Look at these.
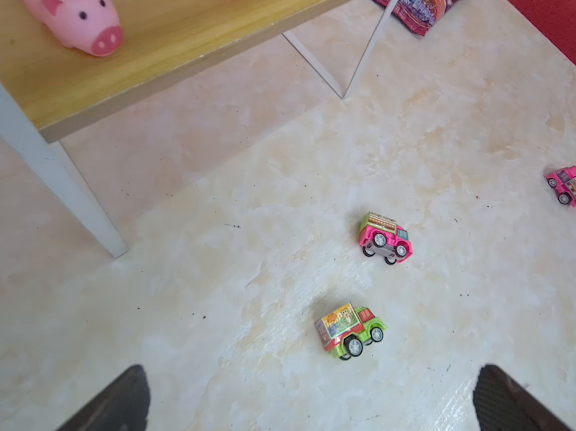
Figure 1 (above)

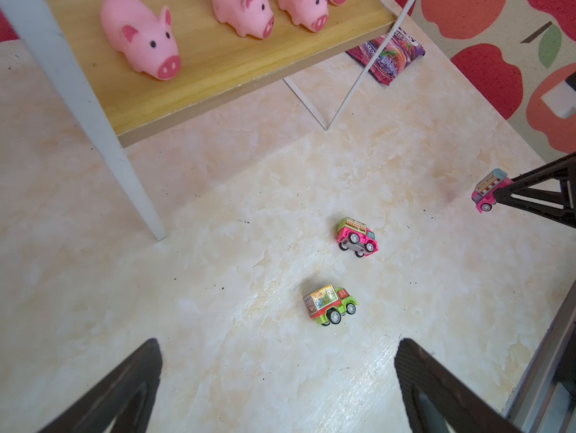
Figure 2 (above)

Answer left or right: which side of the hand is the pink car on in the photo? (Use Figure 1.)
right
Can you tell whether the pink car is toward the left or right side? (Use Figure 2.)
right
